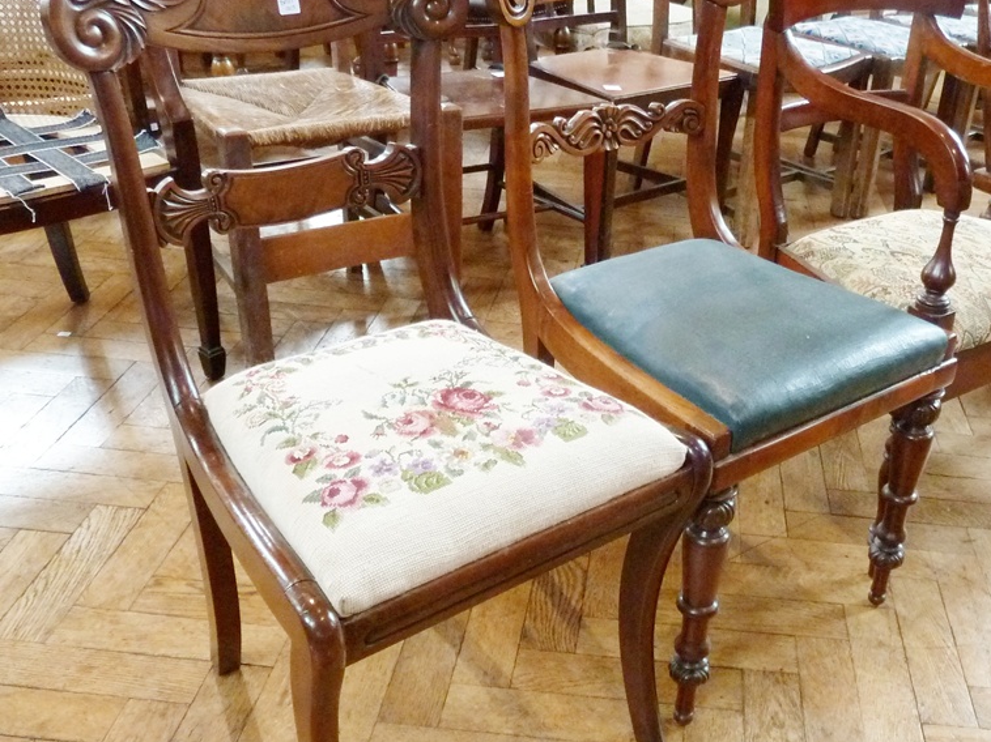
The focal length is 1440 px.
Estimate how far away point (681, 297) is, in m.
1.662
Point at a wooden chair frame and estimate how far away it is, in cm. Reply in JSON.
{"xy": [200, 451], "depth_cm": 143.3}
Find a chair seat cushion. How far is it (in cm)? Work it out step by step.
Pixel: (424, 453)
Edge pixels: (232, 457), (683, 450)
Span in the image = sqrt((683 - 232)^2 + (457 - 450)^2) = 451 px
True span: about 43.5 cm
Distance from the camera = focal length * true span / span in the image = 1440 * 43.5 / 451 = 138.9 cm
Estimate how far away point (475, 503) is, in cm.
131.9
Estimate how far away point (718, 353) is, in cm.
156.1
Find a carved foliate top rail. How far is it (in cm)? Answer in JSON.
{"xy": [124, 3], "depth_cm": 137.1}
